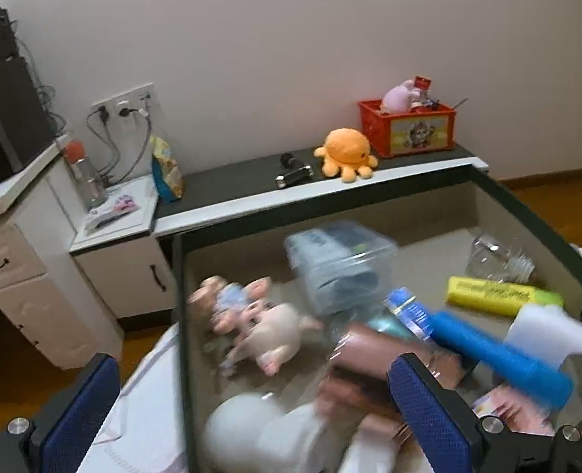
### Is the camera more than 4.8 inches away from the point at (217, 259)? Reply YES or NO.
YES

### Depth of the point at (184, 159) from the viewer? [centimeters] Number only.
118.7

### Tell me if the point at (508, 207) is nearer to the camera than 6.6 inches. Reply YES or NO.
NO

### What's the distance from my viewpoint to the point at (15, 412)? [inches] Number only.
32.0

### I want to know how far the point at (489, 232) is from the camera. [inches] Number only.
10.7

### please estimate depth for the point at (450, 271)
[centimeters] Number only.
25.0

